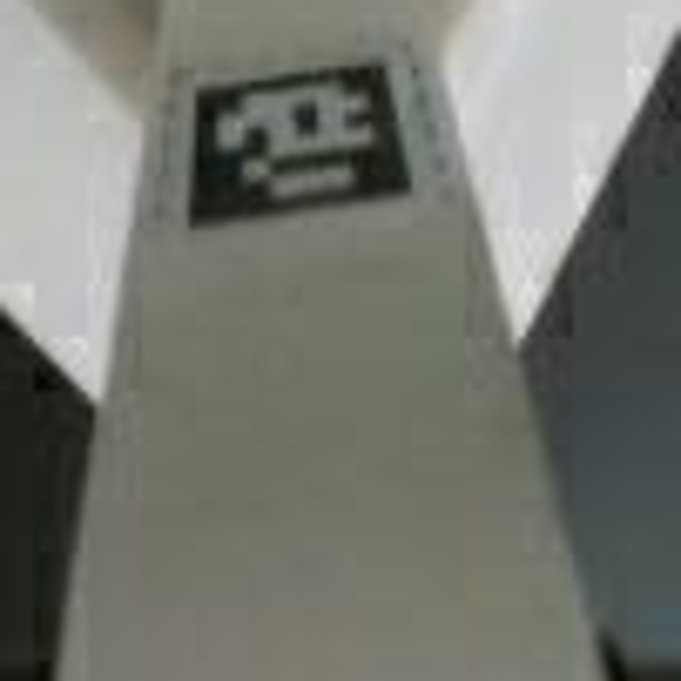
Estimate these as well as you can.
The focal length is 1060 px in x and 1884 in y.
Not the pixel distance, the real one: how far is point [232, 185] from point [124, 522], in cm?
3.2 cm
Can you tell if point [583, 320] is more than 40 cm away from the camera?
no
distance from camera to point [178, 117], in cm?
The camera is 10.5 cm from point [178, 117].
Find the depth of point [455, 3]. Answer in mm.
It's 164 mm away.
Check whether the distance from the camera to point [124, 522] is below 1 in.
no
